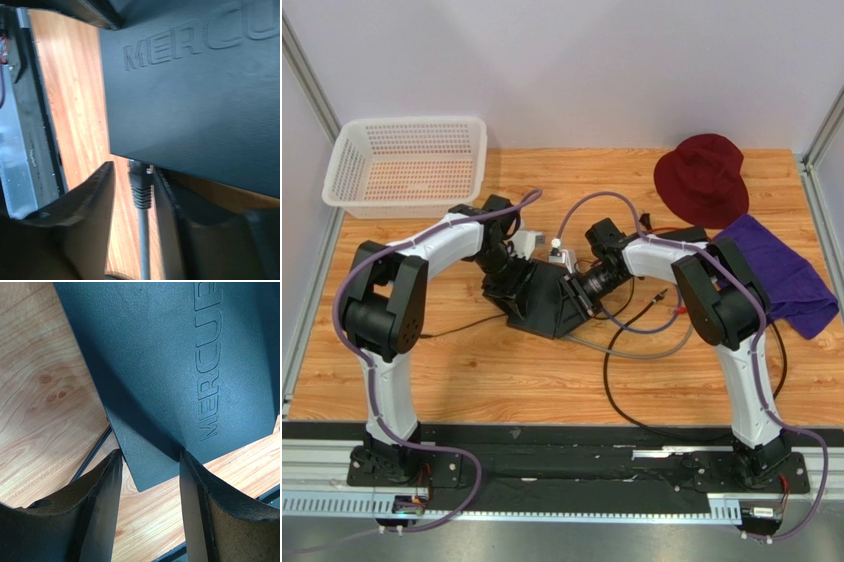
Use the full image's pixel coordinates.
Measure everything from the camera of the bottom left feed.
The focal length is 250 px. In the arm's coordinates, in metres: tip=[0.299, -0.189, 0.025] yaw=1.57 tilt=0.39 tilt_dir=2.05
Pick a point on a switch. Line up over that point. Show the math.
Switch: pixel (192, 358)
Going straight down, the gripper lands at: (150, 456)
Offset right in the image ≈ 0.015 m
Offset up in the image ≈ 0.063 m
Image right, in the arm's axes = (cos(yaw), sin(yaw)) = (cos(1.57), sin(1.57)) = (0.001, 1.000)
Image up, in the arm's axes = (-sin(yaw), cos(yaw)) = (-1.000, 0.001)
Move = offset right · image right + offset up · image up = 0.015 · (0.001, 1.000) + 0.063 · (-1.000, 0.001) = (-0.063, 0.015) m
Target = tip + move = (0.299, -0.189) + (-0.063, 0.015) = (0.236, -0.174) m
Length of the move = √((-0.063)² + 0.015²) = 0.065 m
Lined up already (within 0.02 m)? 0.065 ≥ 0.02, so no
